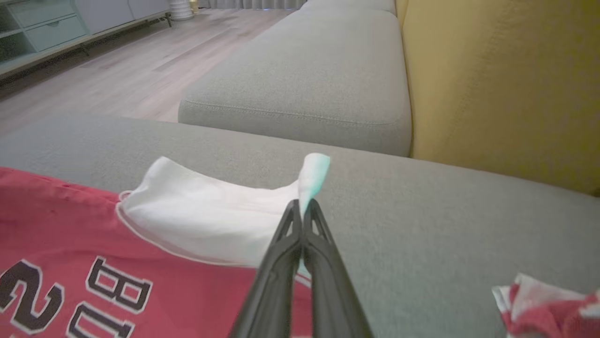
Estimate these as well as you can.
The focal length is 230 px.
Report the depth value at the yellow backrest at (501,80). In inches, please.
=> About 11.9 in.
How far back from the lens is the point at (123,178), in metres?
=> About 0.287 m.
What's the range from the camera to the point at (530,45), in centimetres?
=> About 26.5 cm.
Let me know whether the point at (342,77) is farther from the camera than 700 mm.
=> No.
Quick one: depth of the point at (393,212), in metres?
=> About 0.246 m.
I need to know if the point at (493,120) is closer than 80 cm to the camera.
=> Yes.
